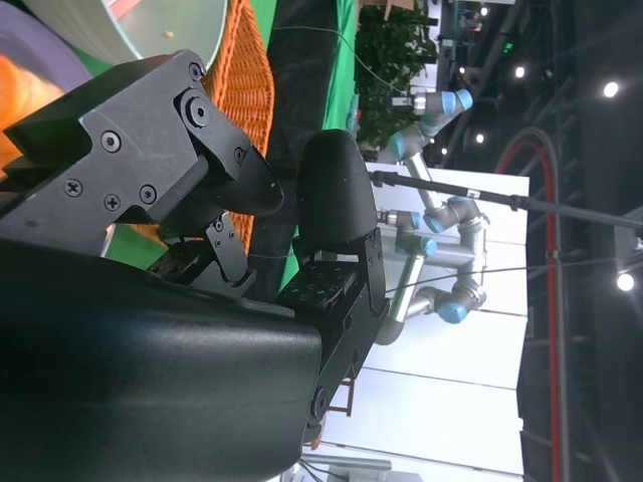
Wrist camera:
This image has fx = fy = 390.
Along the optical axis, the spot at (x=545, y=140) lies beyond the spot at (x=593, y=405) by 89.5 cm.
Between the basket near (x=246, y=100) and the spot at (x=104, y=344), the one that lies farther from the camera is the basket near (x=246, y=100).
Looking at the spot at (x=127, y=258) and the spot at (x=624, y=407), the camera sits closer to the spot at (x=127, y=258).
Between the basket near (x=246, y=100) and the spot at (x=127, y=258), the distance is 27.3 cm.
